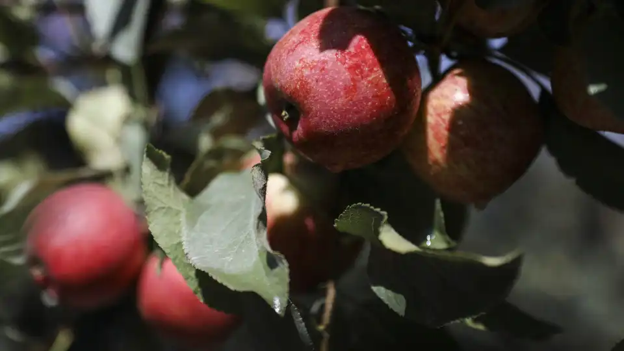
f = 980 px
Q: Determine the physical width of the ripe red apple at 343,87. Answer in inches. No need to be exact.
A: 3
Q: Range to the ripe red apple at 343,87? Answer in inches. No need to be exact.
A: 16
